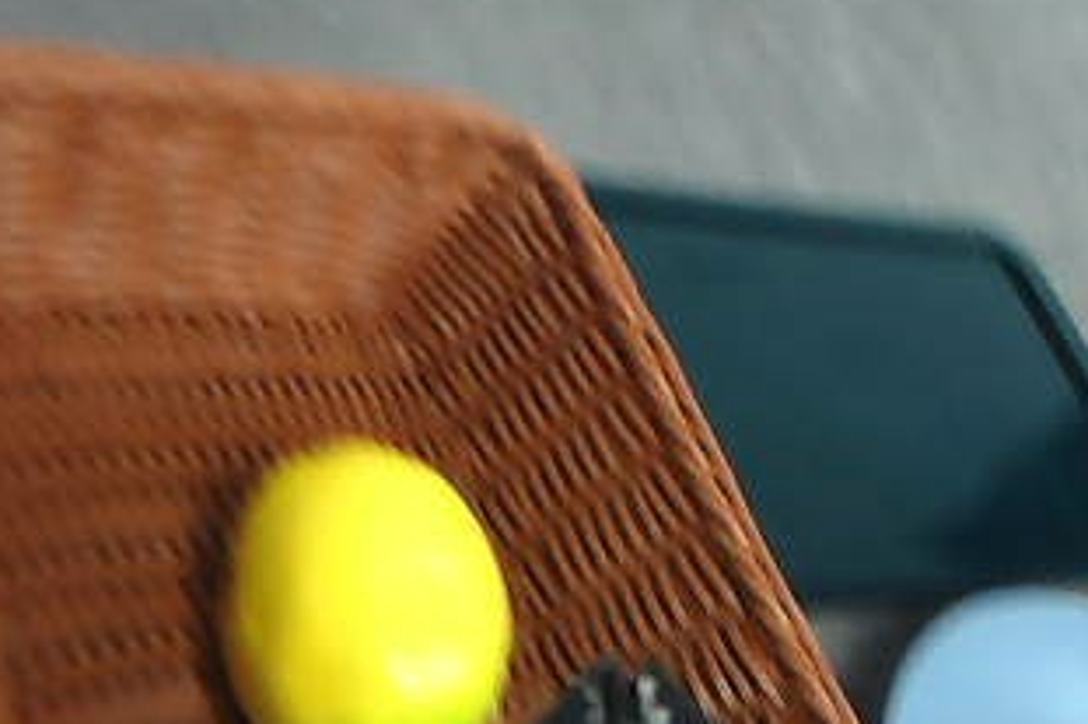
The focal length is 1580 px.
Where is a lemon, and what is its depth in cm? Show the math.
Location: (369, 613)
Endpoints: (233, 573), (505, 664)
Size in pixels = √((505 - 233)² + (664 - 573)²) = 287 px
Actual size ≈ 5.8 cm
Depth = focal length · actual size / size in pixels = 1580 · 5.8 / 287 = 31.9 cm
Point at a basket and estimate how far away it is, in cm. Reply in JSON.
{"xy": [96, 281], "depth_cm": 38.3}
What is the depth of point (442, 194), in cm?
42.4
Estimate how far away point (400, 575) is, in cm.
31.4
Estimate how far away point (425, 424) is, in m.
0.42
